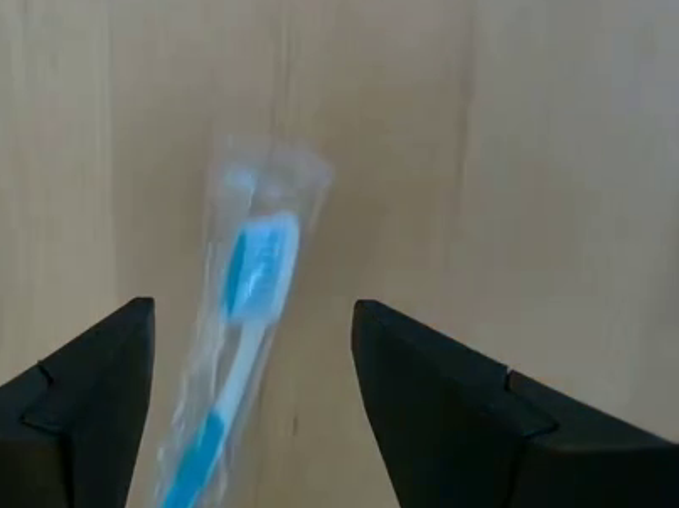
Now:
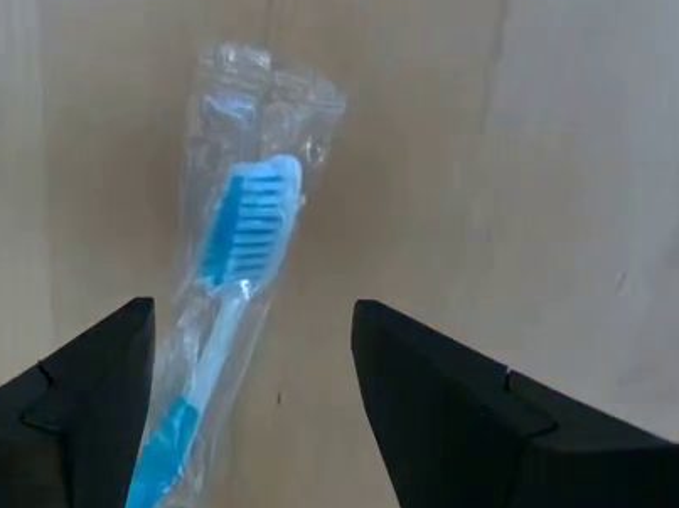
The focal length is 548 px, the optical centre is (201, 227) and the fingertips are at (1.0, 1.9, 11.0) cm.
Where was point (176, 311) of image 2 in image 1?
[203, 337]
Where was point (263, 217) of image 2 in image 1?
[267, 262]
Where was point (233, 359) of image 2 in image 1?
[251, 377]
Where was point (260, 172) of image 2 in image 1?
[264, 227]
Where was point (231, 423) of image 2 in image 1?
[249, 432]
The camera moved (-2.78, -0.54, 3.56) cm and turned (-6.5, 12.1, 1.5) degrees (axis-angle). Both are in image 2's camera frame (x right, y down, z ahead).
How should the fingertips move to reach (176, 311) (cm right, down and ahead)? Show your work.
Same point in image 1: (203, 337)
Lens distortion: small
Corrected for the turn = (203, 337) rotated by (6.5, -12.1, -1.5) degrees = (89, 276)
Disparity in x = 89 - 176 = -87 px
Pixels from centre = 89 - 201 = -112 px
Depth = (focal length * move right - pixels from centre * move ahead) / disparity = (548 * (-2.78) - (-112) * 3.56) / (-87) = (-1523.44 - (-398.72)) / (-87) = -1124.72 / (-87) = 12.9 cm
Right of the camera = (x - centre x) * depth / focal length = (176 - 201) * 12.9 / 548 = -0.6 cm
Down from the camera = (y - centre y) * depth / focal length = (311 - 227) * 12.9 / 548 = 2.0 cm
From the fingertips = (right, down, depth) - fingertips = (-0.6, 2.0, 12.9) - (1.0, 1.9, 11.0) = (-1.6, 0.1, 1.9) cm
If I closed now, would that point be between the fingertips? no
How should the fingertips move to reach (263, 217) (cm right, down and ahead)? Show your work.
Same point in image 1: (267, 262)
Lens distortion: small
Corrected for the turn = (267, 262) rotated by (6.5, -12.1, -1.5) degrees = (151, 199)
Disparity in x = 151 - 263 = -112 px
Pixels from centre = 151 - 201 = -50 px
Depth = (focal length * move right - pixels from centre * move ahead) / disparity = (548 * (-2.78) - (-50) * 3.56) / (-112) = (-1523.44 - (-178)) / (-112) = -1345.44 / (-112) = 12.0 cm
Right of the camera = (x - centre x) * depth / focal length = (263 - 201) * 12.0 / 548 = 1.4 cm
Down from the camera = (y - centre y) * depth / focal length = (217 - 227) * 12.0 / 548 = -0.2 cm
From the fingertips = (right, down, depth) - fingertips = (1.4, -0.2, 12.0) - (1.0, 1.9, 11.0) = (0.4, -2.1, 1.0) cm
If I closed now, would that point be between the fingertips? no
